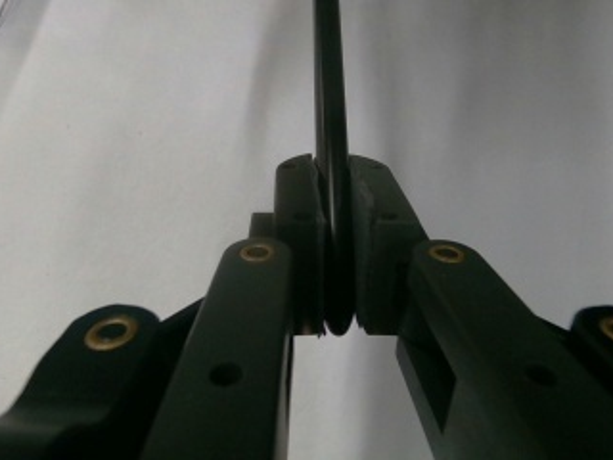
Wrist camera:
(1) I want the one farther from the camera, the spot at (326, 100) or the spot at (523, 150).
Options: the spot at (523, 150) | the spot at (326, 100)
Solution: the spot at (523, 150)
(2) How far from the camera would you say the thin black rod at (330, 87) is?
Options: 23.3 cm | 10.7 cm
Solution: 10.7 cm
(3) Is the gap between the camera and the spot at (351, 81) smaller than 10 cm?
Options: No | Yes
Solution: No
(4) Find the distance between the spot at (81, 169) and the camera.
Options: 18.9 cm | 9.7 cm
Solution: 18.9 cm
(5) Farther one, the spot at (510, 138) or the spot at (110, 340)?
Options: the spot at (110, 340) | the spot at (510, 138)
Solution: the spot at (510, 138)
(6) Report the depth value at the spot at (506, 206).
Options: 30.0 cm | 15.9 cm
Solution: 15.9 cm
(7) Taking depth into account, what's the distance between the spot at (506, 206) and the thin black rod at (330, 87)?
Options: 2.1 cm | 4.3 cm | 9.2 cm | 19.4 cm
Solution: 9.2 cm
